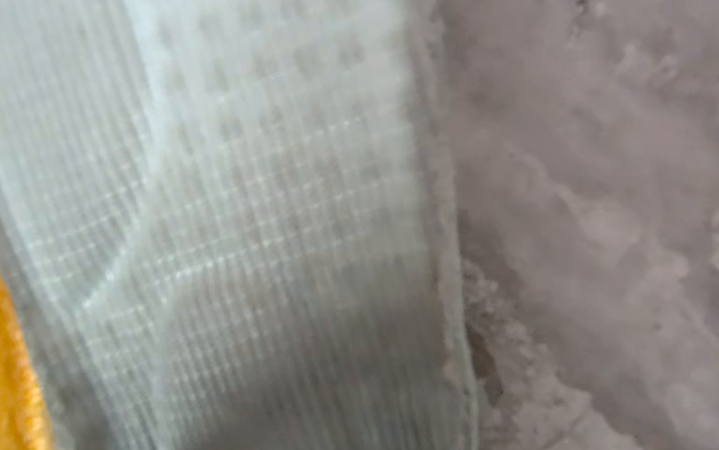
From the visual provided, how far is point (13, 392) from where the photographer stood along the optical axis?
99mm

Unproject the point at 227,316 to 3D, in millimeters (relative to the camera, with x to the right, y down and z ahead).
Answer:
(-19, 12, 89)

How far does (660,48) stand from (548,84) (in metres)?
0.01

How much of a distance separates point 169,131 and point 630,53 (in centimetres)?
6.2

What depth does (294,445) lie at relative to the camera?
0.309ft

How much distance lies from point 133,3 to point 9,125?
2.5cm

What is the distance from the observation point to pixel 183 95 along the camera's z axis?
0.260 ft

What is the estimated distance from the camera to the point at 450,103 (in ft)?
0.28

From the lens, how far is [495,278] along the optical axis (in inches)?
3.66

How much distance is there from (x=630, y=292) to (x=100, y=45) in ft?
0.26

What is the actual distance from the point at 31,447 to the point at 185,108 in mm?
59

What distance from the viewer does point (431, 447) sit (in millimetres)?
94

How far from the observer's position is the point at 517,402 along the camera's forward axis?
0.10 meters

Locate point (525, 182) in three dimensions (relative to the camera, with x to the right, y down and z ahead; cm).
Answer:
(2.3, -0.6, 8.9)

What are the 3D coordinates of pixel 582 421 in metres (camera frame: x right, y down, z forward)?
(0.033, 0.027, 0.098)

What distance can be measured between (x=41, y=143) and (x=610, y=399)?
0.291 feet

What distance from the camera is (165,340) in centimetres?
9.1

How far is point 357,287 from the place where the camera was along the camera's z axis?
8.7 cm
